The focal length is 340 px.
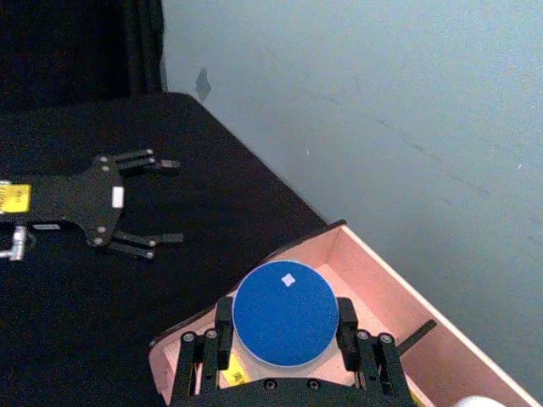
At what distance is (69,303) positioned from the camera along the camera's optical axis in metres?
0.353

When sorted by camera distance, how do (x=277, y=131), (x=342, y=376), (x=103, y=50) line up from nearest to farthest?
(x=342, y=376), (x=277, y=131), (x=103, y=50)

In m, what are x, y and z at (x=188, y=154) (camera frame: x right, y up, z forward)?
(-0.143, 0.087, 0.592)

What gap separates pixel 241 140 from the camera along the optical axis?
653 millimetres

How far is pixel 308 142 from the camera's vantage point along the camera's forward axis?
49.5cm

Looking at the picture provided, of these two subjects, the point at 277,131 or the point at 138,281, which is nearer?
the point at 138,281

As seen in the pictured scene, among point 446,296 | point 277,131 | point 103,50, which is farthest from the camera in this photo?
point 103,50

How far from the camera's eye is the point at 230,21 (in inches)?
21.91

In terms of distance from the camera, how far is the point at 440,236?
36.3cm

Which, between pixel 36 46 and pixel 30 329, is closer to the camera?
pixel 30 329

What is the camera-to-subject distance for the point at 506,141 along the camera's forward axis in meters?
0.283

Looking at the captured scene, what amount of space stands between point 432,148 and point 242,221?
0.871ft

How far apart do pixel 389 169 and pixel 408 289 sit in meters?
0.173

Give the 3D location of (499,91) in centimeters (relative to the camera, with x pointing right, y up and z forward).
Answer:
(19.2, 9.3, 27.6)

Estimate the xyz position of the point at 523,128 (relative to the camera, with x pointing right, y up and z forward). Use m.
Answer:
(0.208, 0.062, 0.270)

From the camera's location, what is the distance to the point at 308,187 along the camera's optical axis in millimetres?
527

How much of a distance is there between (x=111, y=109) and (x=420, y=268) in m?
0.631

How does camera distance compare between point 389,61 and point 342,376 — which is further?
point 389,61

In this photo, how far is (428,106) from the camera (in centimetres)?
33.0

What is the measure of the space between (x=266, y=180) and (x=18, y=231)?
1.204 feet

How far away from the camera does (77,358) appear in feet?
1.034

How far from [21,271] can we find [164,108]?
1.440 feet

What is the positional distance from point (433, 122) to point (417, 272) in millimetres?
181
